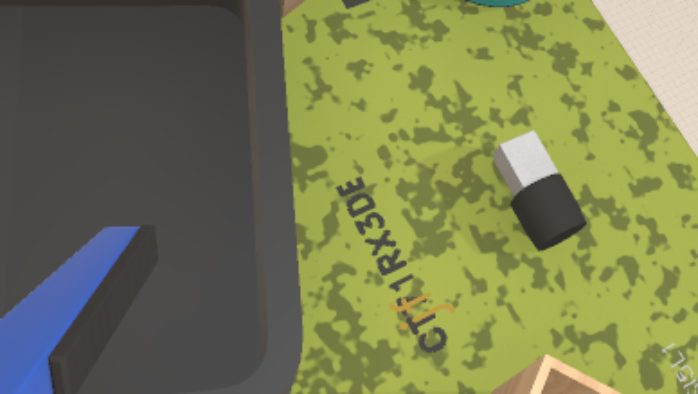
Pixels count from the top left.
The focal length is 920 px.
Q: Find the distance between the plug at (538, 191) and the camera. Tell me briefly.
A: Around 27.0 cm.
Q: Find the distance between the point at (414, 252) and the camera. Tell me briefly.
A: Around 27.8 cm.
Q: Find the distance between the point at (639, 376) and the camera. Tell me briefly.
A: Around 27.2 cm.
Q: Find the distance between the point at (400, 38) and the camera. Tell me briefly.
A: Around 30.4 cm.
